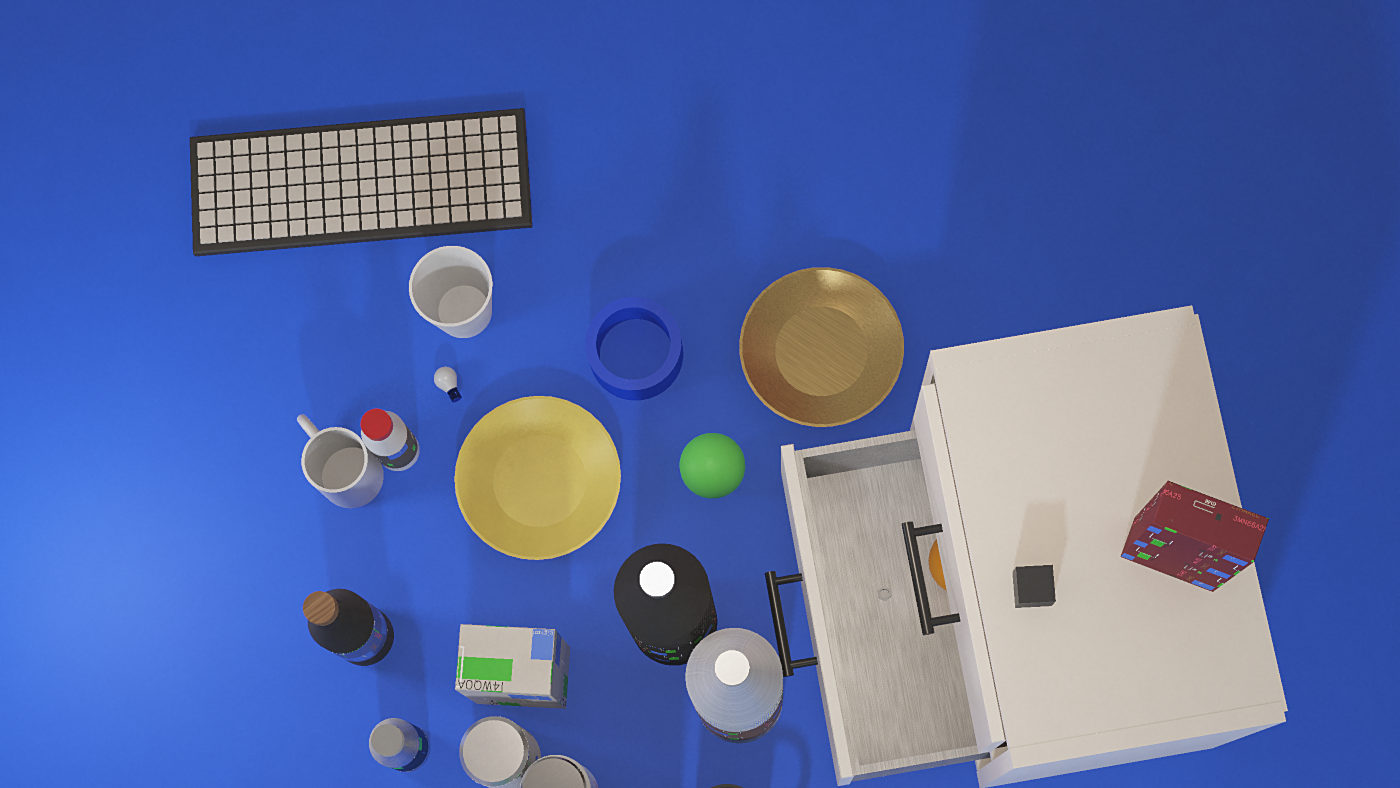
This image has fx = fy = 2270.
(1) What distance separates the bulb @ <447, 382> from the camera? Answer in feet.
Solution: About 7.7 ft
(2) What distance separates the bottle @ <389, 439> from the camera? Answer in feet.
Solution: About 7.3 ft
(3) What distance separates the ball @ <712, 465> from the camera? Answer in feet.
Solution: About 7.4 ft
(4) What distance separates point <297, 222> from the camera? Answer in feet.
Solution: About 7.8 ft
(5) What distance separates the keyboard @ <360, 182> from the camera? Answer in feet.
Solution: About 7.8 ft
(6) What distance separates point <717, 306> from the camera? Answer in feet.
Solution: About 7.8 ft
